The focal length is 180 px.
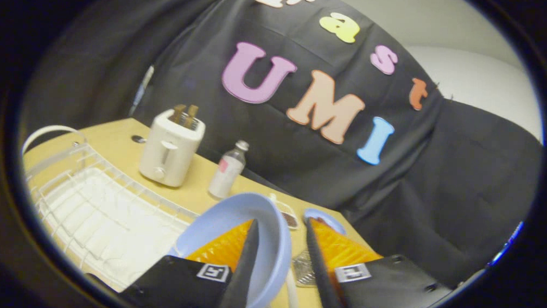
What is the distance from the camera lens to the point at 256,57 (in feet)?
2.579

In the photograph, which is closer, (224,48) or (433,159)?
(224,48)

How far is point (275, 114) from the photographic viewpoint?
2.835ft

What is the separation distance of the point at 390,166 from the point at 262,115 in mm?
878

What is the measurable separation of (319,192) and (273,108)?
58.2 cm

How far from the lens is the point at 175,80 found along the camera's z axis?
29.95 inches

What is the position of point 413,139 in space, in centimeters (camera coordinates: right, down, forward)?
(98.0, -11.3, 96.1)

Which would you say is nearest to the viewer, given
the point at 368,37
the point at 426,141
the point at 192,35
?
the point at 192,35

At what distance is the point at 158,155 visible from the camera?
37.5 cm

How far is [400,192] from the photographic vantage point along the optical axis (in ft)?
3.282

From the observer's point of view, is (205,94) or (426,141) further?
(426,141)

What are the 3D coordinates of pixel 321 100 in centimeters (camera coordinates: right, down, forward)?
(24.9, -32.1, 87.2)

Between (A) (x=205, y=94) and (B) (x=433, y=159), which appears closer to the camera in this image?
(A) (x=205, y=94)

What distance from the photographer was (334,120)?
90.1 centimetres

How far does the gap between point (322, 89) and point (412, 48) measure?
92.72 inches

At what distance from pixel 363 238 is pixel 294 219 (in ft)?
2.728

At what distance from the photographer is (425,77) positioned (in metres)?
0.909

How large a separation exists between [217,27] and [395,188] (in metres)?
1.674

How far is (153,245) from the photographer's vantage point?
21.9 centimetres

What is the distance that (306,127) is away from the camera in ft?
2.930

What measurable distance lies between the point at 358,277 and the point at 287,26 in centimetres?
113.8

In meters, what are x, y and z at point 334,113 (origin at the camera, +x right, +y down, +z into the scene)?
(0.326, -0.252, 0.893)

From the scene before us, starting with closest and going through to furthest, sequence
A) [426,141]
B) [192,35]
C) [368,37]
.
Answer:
[192,35]
[368,37]
[426,141]
